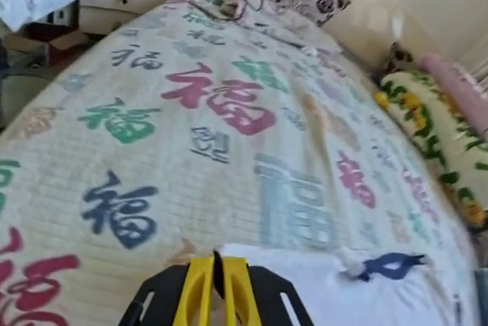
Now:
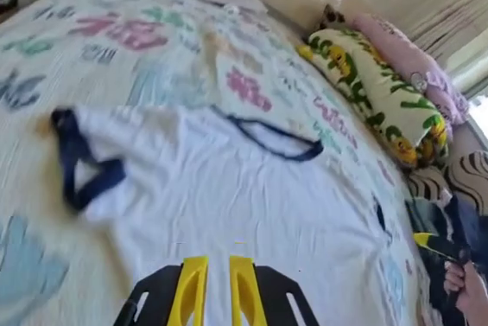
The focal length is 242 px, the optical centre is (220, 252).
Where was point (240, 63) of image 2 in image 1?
[342, 140]
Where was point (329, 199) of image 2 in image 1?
[423, 312]
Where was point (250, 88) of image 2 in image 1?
[356, 178]
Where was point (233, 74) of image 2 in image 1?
[342, 162]
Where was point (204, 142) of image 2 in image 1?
[334, 281]
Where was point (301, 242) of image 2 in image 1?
out of view
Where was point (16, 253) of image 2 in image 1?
out of view
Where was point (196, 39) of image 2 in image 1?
[295, 107]
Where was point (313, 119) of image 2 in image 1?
[407, 205]
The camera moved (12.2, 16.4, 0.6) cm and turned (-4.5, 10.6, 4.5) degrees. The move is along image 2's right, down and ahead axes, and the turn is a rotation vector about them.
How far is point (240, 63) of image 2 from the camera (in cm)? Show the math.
Same point in image 1: (342, 140)
Lens distortion: too large to triangulate
Depth ≈ 51.9 cm
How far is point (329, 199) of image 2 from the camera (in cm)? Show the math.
Same point in image 1: (423, 312)
Lens distortion: too large to triangulate
Depth ≈ 44.7 cm
